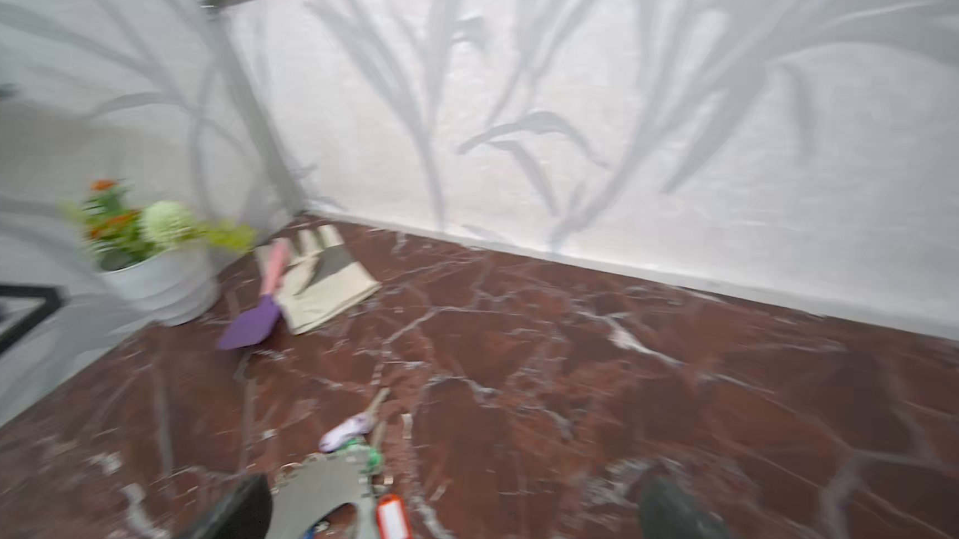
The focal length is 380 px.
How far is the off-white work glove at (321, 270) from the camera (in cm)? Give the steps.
Actual size ≈ 13.2 cm
Edges: (275, 299), (350, 254)
Size in pixels = √((350 - 275)² + (299 - 254)²) = 87 px
Distance = focal length · actual size / size in pixels = 380 · 13.2 / 87 = 57.7 cm
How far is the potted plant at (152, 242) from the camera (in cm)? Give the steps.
Actual size ≈ 15.5 cm
Edges: (131, 303), (168, 200)
Size in pixels = √((168 - 131)² + (303 - 200)²) = 109 px
Distance = focal length · actual size / size in pixels = 380 · 15.5 / 109 = 54.0 cm
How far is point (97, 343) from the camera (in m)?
0.624
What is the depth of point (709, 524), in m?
0.073
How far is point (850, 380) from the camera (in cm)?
33.0
